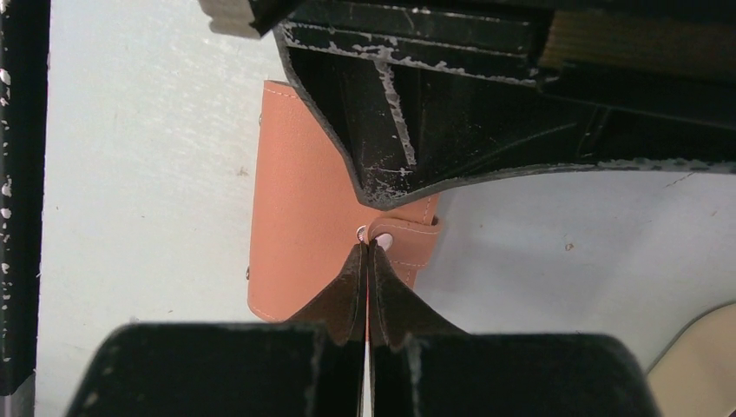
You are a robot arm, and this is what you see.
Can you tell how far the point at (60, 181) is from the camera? 174 millimeters
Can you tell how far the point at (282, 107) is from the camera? 138 millimeters
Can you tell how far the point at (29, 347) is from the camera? 218 millimeters
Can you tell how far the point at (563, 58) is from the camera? 47 millimeters
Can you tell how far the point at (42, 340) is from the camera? 213 millimeters
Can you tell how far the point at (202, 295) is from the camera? 199 millimeters
